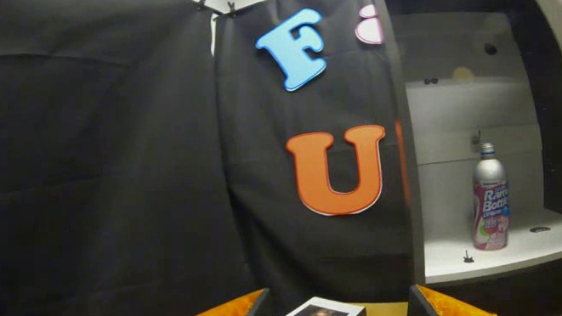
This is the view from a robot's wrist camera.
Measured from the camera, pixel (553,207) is thirty-seven centimetres away.
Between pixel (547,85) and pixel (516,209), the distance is thirty-five centimetres.
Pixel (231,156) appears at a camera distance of ninety-six centimetres.
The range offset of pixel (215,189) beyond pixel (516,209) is forty-six centimetres.
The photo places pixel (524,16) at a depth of thirty-six centimetres.
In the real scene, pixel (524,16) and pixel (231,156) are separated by one hundred one centimetres, point to point.
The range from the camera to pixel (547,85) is thirty-six centimetres.
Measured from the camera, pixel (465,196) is fifty-one centimetres away.
